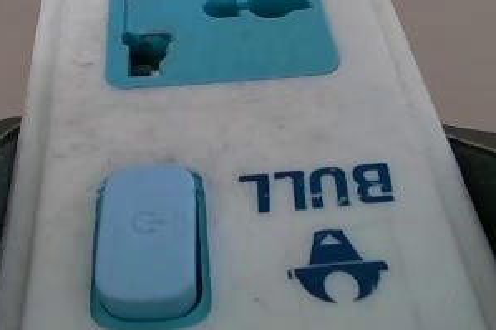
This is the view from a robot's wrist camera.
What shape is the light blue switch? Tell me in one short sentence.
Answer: It is a rectangle with rounded corners.
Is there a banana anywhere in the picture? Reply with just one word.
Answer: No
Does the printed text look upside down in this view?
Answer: Yes, it's upside down.
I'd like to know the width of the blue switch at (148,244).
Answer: 12 mm
